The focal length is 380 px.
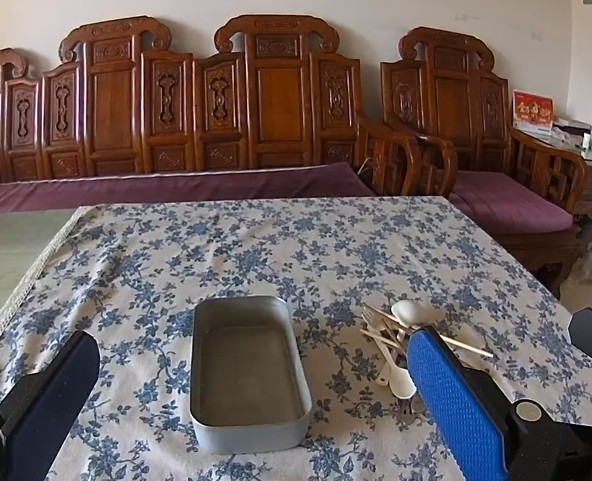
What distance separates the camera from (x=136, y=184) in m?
1.342

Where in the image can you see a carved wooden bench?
[192, 114]

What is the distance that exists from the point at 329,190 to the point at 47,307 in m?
0.986

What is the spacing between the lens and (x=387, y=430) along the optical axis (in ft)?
1.258

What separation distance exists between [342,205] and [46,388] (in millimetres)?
889

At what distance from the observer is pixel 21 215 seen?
82.2 centimetres

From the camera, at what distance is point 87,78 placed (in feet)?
4.406

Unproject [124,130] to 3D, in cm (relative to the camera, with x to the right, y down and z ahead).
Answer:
(-71.1, -46.0, 142.6)

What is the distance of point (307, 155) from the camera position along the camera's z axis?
5.120 ft

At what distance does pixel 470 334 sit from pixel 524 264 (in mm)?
893

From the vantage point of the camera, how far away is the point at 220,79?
143.9 centimetres

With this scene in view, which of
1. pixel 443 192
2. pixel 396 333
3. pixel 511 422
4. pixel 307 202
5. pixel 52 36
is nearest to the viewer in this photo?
pixel 511 422

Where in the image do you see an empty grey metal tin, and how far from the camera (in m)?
(249, 374), 0.453 m

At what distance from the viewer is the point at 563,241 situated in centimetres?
120.3

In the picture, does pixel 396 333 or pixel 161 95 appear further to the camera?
pixel 161 95

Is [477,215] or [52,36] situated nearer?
[477,215]

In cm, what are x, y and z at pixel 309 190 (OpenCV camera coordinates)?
(4.9, -17.1, 130.3)

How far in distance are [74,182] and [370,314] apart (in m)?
1.349

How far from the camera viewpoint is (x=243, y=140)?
4.948ft

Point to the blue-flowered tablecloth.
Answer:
(254,250)
